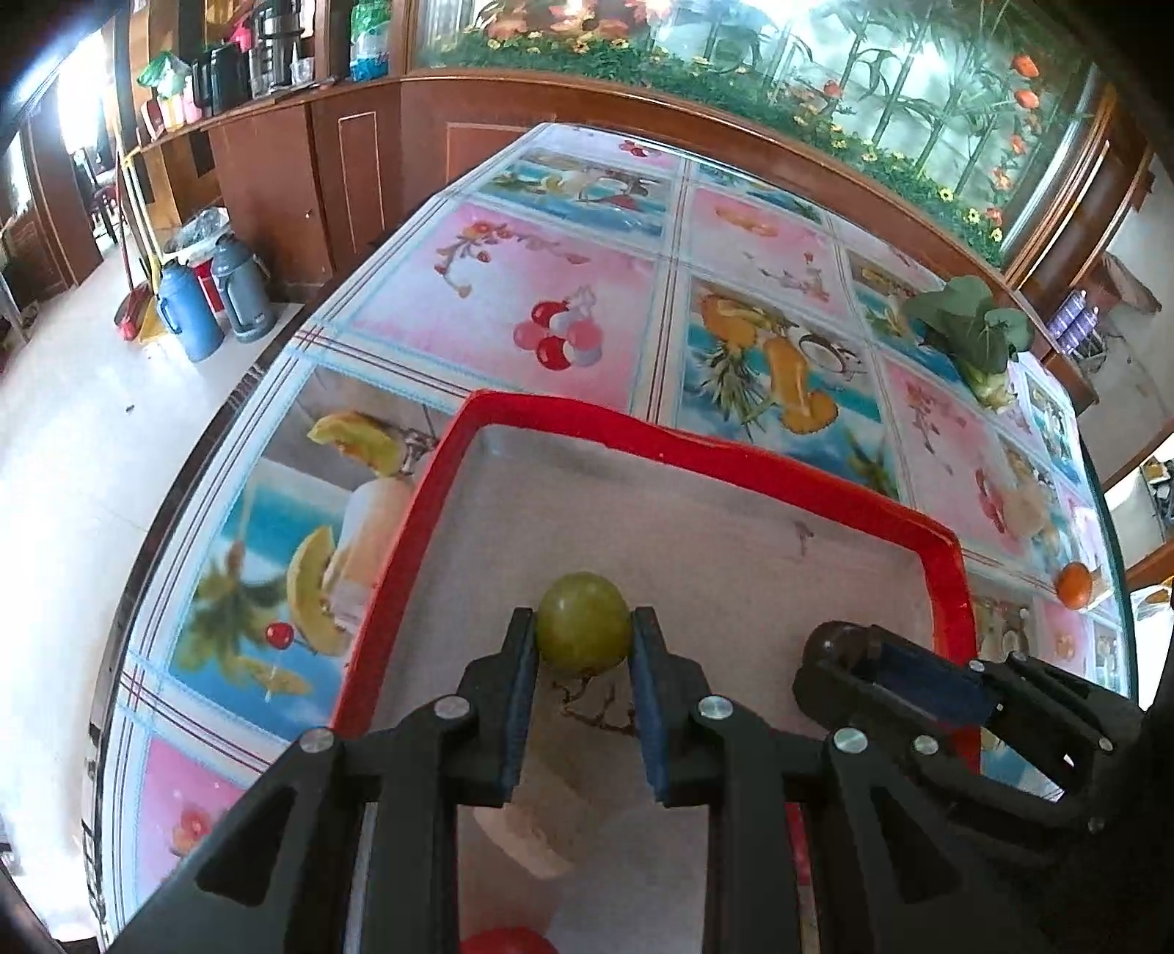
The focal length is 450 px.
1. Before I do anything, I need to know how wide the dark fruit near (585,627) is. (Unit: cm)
2.4 cm
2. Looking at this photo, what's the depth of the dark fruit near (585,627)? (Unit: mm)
107 mm
